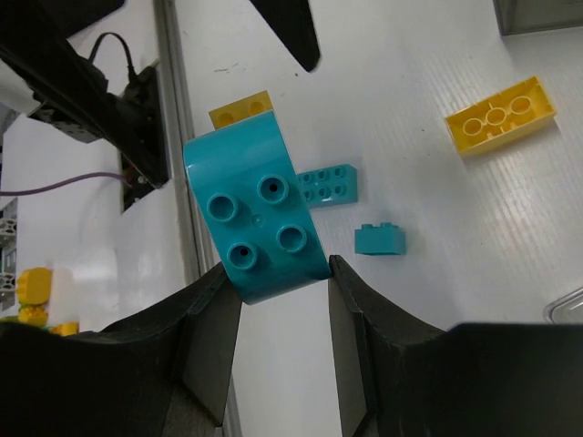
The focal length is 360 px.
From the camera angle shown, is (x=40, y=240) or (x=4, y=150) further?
(x=4, y=150)

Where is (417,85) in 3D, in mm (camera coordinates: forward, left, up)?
(308, -102, 113)

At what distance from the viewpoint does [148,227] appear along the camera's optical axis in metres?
0.485

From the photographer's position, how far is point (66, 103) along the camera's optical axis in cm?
15.6

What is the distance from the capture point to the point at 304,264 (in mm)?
114

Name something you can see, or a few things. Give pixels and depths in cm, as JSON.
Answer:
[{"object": "teal brick", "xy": [256, 214], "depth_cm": 10.9}]

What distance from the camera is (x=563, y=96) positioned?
0.810 ft

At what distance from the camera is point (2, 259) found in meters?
0.771

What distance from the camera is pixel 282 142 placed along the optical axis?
10.9 centimetres

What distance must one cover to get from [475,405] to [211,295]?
0.078m

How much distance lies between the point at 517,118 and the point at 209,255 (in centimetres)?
32.8

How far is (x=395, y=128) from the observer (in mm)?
312

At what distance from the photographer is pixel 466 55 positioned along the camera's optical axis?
0.288m

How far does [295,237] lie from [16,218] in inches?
35.15

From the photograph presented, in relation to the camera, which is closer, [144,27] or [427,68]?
[427,68]

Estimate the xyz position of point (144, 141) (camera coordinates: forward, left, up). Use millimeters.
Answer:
(503, 220, 105)

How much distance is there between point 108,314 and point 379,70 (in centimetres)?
47.9

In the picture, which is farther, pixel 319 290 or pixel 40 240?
pixel 40 240
